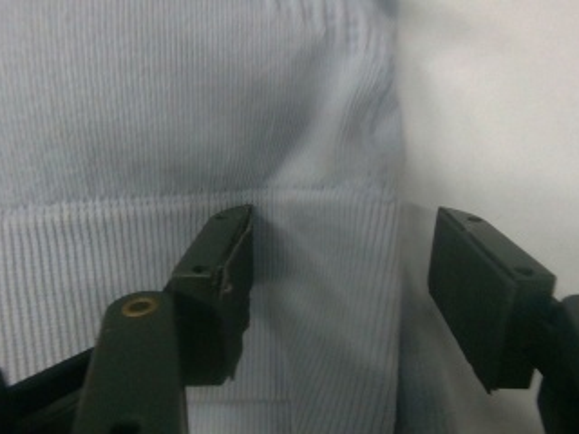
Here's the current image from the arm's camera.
measured depth of the spot at x=438, y=290 - 3.9 inches
the spot at x=341, y=154 z distance from camera - 4.7 inches
closest to lens, the spot at x=225, y=405 or the spot at x=493, y=122 - the spot at x=225, y=405
the spot at x=341, y=154–the spot at x=493, y=122 distance - 2.3 inches
